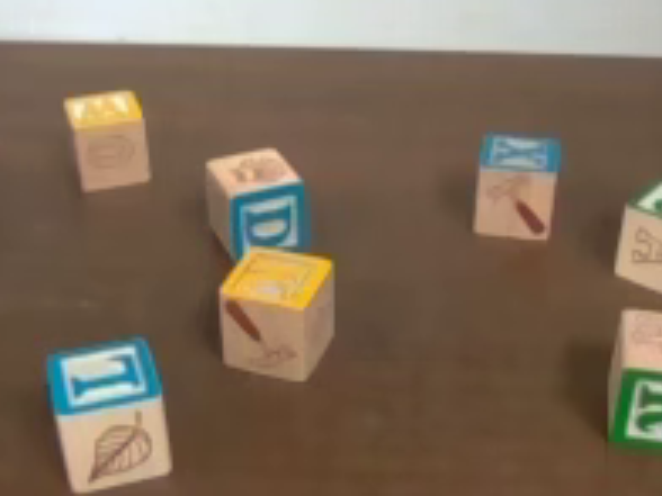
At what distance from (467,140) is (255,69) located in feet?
0.441

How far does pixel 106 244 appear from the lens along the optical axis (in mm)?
439

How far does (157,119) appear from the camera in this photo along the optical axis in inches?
21.12

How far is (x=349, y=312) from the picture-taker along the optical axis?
399mm

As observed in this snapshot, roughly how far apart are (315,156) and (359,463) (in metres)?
0.201

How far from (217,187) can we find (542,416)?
155 mm

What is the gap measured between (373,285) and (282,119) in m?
0.149

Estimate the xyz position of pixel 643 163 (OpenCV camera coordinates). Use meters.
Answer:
(0.142, -0.038, 0.496)

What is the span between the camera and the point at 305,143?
1.688ft

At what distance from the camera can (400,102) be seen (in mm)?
551

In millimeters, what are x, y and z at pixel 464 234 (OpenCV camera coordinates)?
(54, -5, 445)

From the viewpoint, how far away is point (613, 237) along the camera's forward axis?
442 mm

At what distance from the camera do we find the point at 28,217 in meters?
0.458

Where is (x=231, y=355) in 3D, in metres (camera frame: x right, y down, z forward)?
(-0.033, 0.037, 0.369)

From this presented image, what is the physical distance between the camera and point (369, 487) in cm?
32.2

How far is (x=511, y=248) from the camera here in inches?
17.12

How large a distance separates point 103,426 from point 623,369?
0.153 meters
